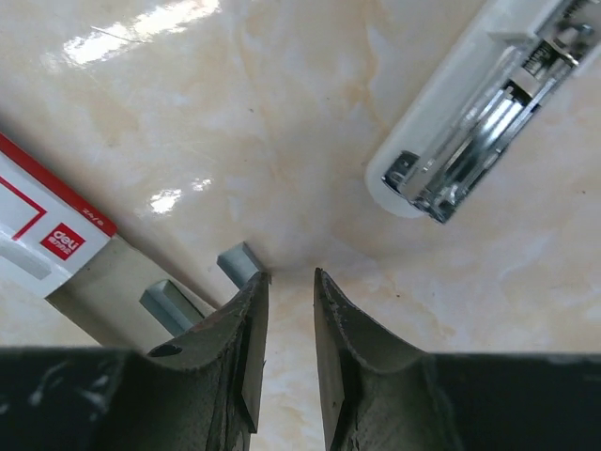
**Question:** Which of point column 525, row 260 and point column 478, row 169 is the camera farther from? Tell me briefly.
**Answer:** I'd go with point column 525, row 260.

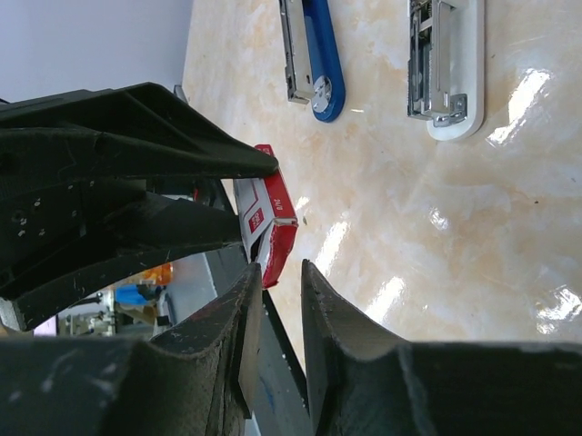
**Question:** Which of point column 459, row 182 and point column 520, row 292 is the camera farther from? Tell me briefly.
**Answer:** I'd go with point column 459, row 182.

